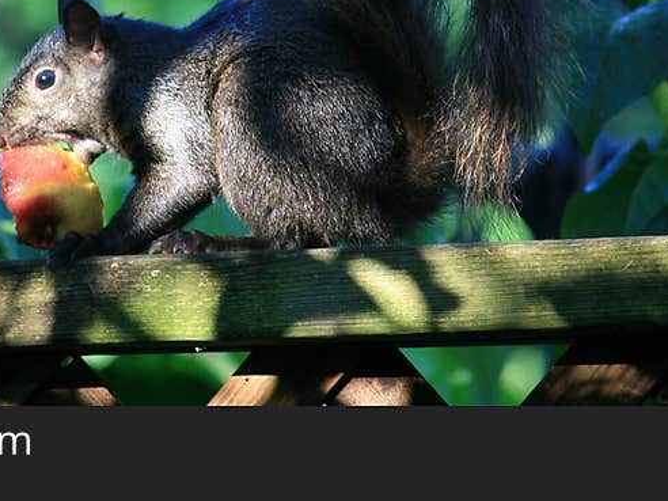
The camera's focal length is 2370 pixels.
the bitten fruit width estimate - 0.051 m
